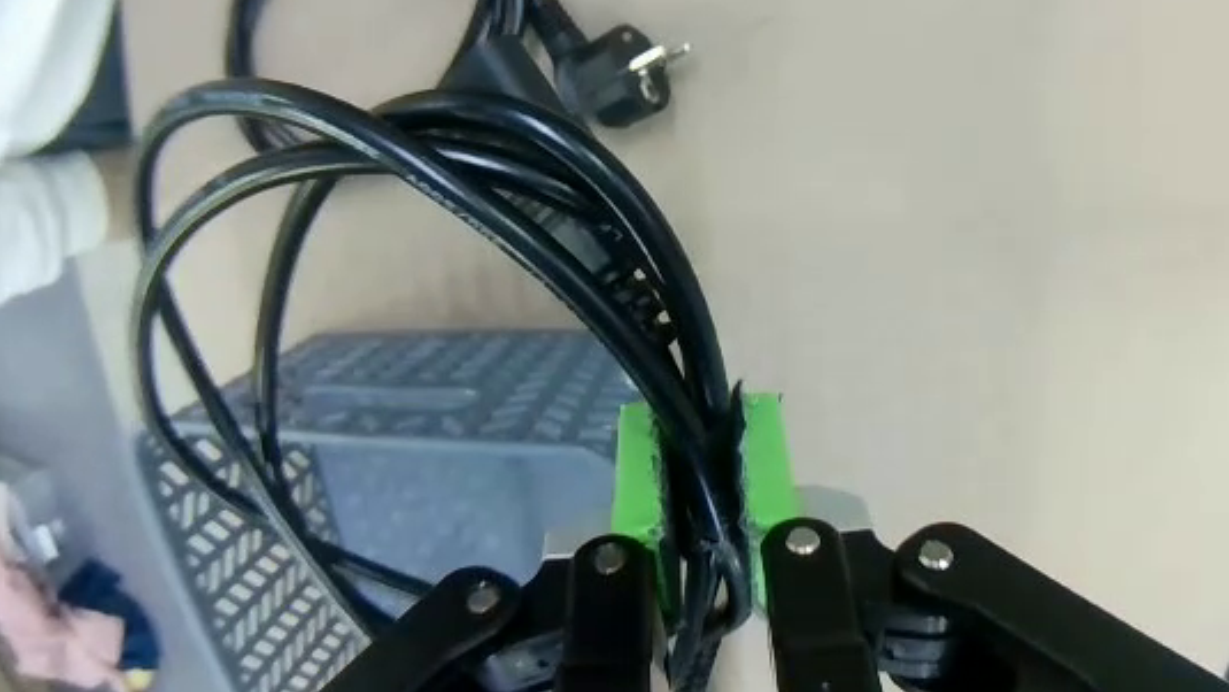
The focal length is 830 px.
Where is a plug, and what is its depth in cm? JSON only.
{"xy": [612, 77], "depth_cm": 31.0}
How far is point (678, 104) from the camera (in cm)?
34.0
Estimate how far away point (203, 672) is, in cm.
210.9
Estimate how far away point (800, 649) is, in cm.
8.5
